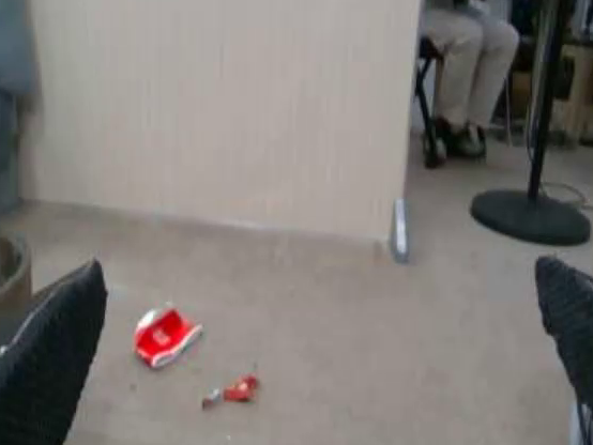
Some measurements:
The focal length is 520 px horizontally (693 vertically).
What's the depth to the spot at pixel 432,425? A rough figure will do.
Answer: 0.9 m
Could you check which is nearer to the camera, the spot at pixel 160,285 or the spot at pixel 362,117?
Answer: The spot at pixel 160,285
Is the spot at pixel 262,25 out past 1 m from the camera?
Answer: Yes
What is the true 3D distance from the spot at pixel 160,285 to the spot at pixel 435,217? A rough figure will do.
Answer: 1.0 m
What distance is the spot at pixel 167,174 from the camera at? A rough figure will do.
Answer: 1.6 m
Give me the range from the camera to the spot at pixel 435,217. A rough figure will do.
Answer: 1.9 m
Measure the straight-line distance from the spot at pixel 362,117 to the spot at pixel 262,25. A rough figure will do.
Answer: 0.4 m
